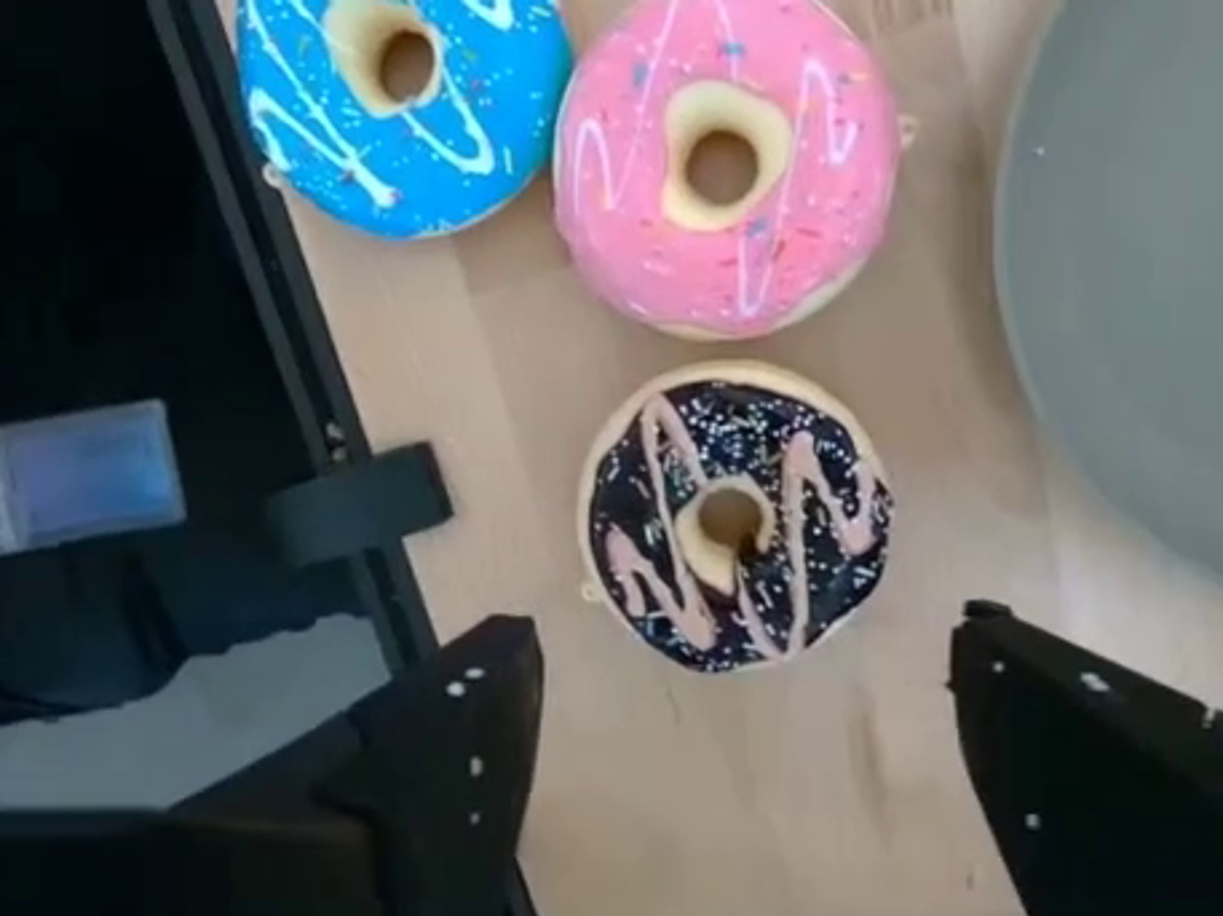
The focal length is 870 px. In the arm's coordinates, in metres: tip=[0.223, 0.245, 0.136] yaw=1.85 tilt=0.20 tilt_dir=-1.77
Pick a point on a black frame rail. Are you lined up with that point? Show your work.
Black frame rail: at (285, 349)
Going straight down, the gripper lands at: (782, 443)
Offset right in the image ≈ -0.148 m
Offset up in the image ≈ 0.018 m
Image right, in the arm's axes = (cos(yaw), sin(yaw)) = (cos(1.85), sin(1.85)) = (-0.276, 0.961)
Image up, in the arm's axes = (-sin(yaw), cos(yaw)) = (-0.961, -0.276)
Move = offset right · image right + offset up · image up = -0.148 · (-0.276, 0.961) + 0.018 · (-0.961, -0.276) = (0.024, -0.147) m
Goal = tip + move = (0.223, 0.245) + (0.024, -0.147) = (0.247, 0.098) m
Length of the move = √(0.024² + (-0.147)²) = 0.149 m
Lined up (within 0.02 m)? 0.149 ≥ 0.02, so no
